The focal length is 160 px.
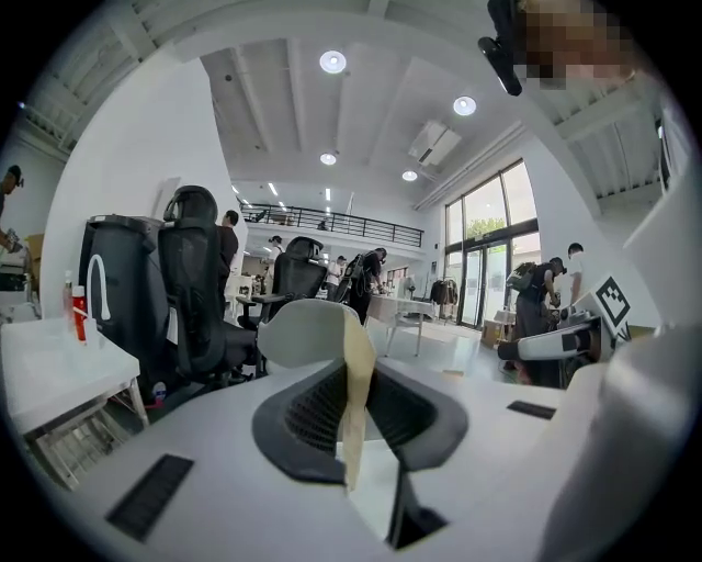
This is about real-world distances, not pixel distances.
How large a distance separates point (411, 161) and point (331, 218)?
3351 mm

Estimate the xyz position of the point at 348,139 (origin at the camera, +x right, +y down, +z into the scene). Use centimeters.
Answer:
(-6.1, -440.4, 429.7)

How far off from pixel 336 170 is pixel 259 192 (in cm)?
291.9

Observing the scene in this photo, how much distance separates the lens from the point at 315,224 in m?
5.53

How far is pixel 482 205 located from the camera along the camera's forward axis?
147.57 inches

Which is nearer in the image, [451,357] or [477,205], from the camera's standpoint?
[451,357]

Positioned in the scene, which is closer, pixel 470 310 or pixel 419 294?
pixel 470 310

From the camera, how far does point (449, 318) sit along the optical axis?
469.4 cm

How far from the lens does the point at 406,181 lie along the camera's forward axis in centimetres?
538.7

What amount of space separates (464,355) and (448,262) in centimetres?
378.4

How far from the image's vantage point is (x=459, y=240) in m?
4.62

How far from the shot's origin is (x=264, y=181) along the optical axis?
16.078ft

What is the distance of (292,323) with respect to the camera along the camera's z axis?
49.8 centimetres

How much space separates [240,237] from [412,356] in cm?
413.9

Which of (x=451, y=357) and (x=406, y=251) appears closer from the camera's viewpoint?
(x=451, y=357)

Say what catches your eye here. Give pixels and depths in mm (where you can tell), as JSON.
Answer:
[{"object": "tan card", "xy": [353, 396]}, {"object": "mezzanine railing", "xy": [330, 225], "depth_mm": 5591}]

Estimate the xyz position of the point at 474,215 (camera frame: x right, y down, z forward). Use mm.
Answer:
(3658, -1892, 4034)

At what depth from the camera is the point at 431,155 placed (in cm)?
380.0
